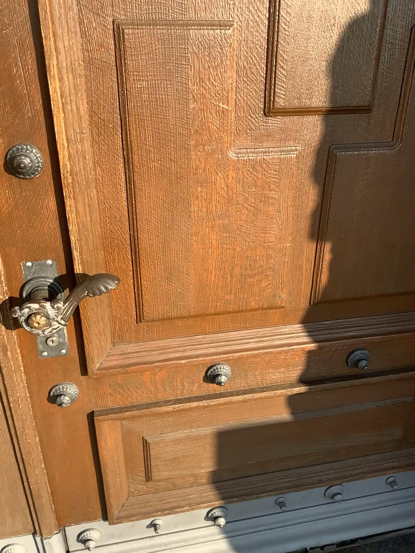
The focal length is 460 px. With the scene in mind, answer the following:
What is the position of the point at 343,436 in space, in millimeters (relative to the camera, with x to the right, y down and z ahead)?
(387, 468, 1297)

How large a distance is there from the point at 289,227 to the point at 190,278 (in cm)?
24

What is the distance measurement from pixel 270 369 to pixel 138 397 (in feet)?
1.08

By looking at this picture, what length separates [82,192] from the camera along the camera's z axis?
0.85 metres

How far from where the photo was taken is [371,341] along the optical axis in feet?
3.79

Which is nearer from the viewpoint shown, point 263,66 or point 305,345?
point 263,66

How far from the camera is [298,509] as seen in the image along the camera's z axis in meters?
1.38

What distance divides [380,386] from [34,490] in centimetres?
93

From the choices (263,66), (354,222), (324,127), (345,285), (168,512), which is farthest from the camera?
(168,512)

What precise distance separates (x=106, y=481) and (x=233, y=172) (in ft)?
2.75

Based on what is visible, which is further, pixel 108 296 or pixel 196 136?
pixel 108 296

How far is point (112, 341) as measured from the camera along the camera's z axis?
1.03 m

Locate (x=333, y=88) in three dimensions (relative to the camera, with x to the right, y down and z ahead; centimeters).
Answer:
(24, -35, 87)

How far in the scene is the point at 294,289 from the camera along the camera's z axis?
1.06m

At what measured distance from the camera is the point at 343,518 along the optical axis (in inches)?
55.2

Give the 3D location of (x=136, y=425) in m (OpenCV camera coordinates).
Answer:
(-0.17, 0.38, 1.13)

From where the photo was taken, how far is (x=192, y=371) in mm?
1095

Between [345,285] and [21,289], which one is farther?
[345,285]

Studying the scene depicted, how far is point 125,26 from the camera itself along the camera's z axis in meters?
0.76

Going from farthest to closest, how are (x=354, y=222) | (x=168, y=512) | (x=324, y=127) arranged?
(x=168, y=512) > (x=354, y=222) > (x=324, y=127)

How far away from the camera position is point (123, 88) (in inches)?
32.2

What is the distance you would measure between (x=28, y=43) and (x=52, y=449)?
0.88 m

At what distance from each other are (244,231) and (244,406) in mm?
489
